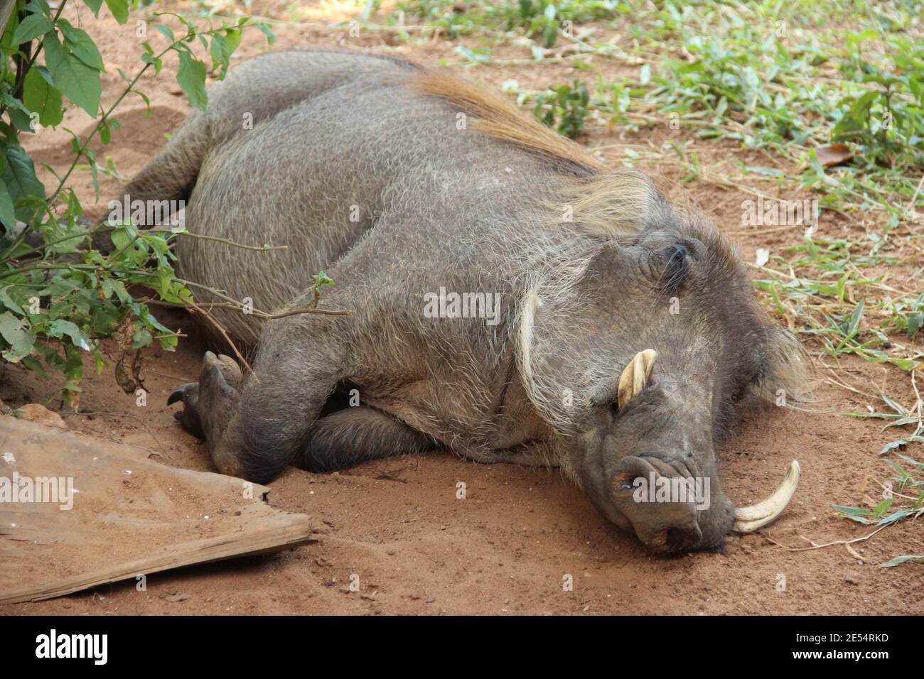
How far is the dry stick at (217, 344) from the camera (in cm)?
320.9
